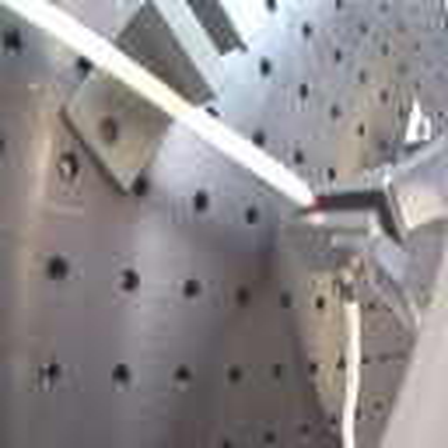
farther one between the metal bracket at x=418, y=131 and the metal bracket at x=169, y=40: metal bracket at x=418, y=131
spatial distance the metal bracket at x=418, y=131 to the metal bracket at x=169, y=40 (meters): 0.20
